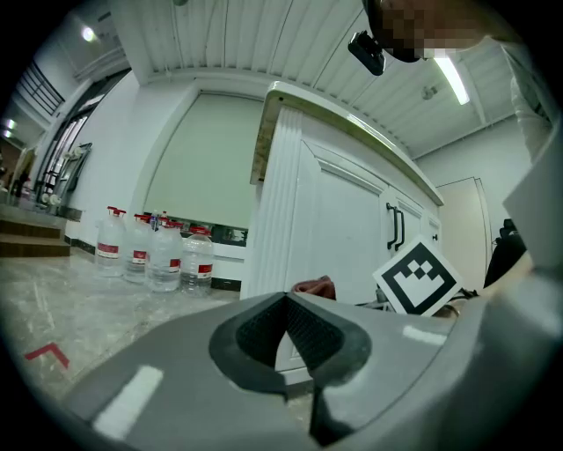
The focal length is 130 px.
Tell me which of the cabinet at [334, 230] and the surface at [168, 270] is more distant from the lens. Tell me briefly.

My answer is the surface at [168, 270].

